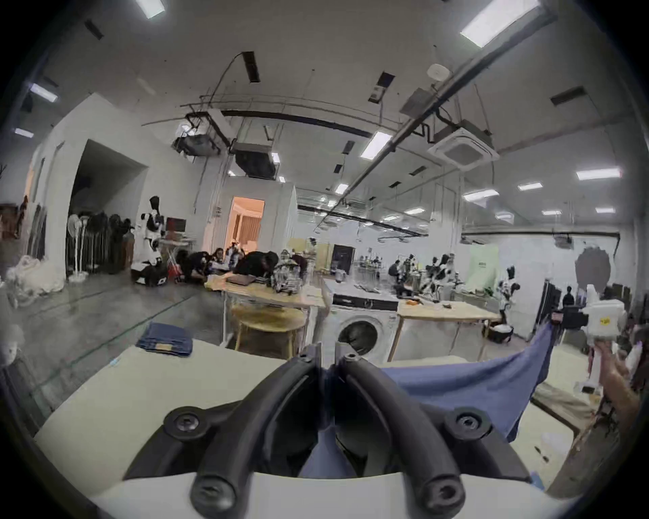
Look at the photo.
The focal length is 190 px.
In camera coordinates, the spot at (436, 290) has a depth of 410 cm.
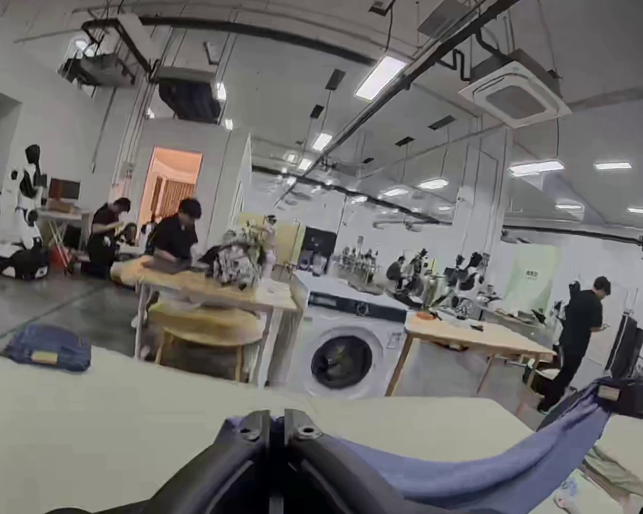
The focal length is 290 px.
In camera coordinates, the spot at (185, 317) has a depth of 154 cm.
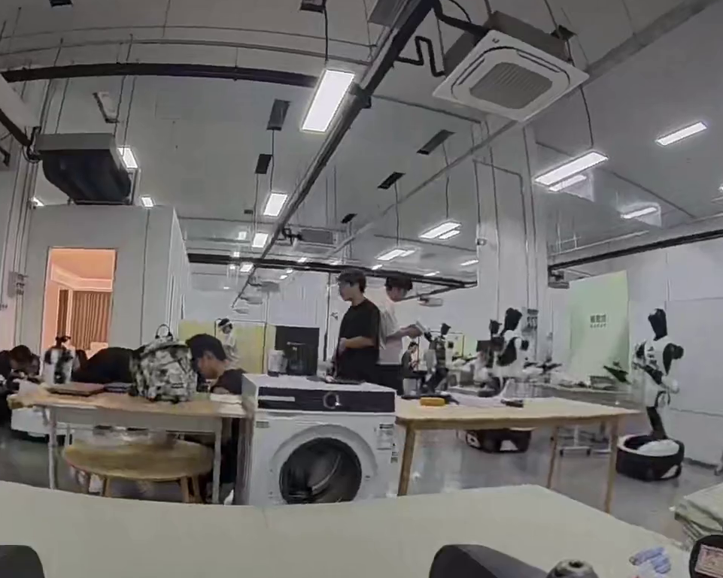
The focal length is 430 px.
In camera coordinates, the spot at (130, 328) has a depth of 568 cm.
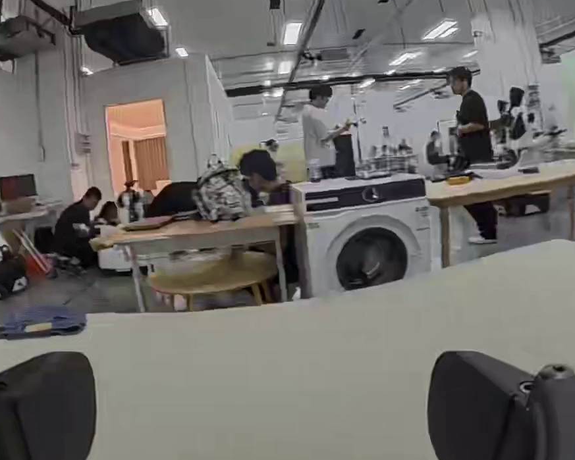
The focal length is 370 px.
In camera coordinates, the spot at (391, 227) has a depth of 169 cm.
